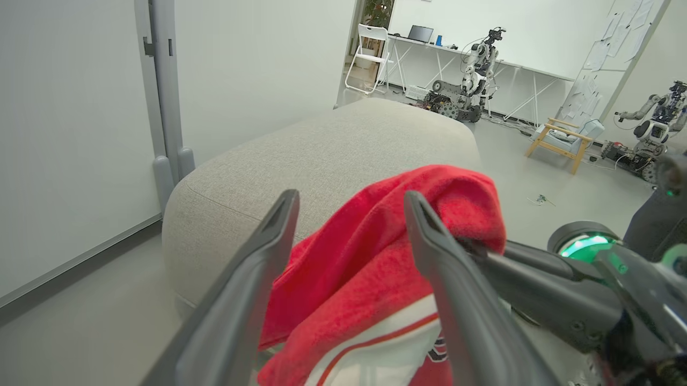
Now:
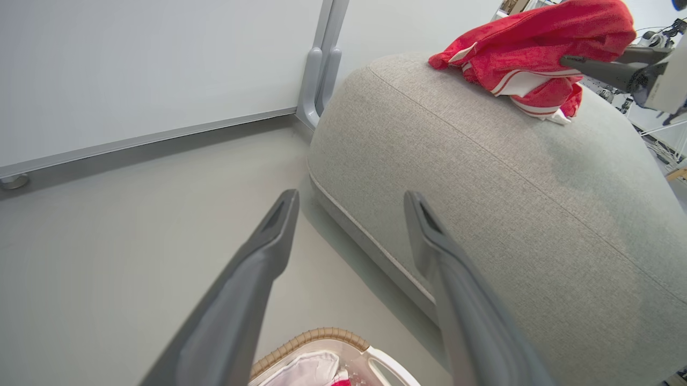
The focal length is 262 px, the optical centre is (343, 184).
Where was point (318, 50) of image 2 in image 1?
[162, 158]
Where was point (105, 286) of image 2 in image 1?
out of view
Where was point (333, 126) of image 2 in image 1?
[168, 243]
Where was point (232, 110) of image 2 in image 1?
[81, 244]
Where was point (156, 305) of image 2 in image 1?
out of view
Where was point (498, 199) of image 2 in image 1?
hidden
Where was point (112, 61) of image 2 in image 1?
out of view
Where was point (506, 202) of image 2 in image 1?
hidden
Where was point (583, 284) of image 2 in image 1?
hidden
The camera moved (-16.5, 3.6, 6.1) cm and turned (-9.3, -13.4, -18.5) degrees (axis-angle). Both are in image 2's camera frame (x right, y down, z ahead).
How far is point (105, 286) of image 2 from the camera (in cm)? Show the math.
Same point in image 1: out of view, so can't triangulate
Estimated depth ≈ 35.6 cm
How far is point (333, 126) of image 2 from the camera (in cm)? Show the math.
Same point in image 1: (168, 243)
Lens distortion: small
With the camera's turn undone = (168, 243) rotated by (9.3, 13.4, 18.5) degrees = (244, 154)
Shift in x = 244 - 333 = -89 px
Pixels from centre = 244 - 343 = -99 px
Depth = (focal length × move right - pixels from centre × move ahead) / shift = (262 × (-16.5) - (-99) × 6.1) / (-89) = (-4323 - (-603.9)) / (-89) = -3719.1 / (-89) = 41.8 cm
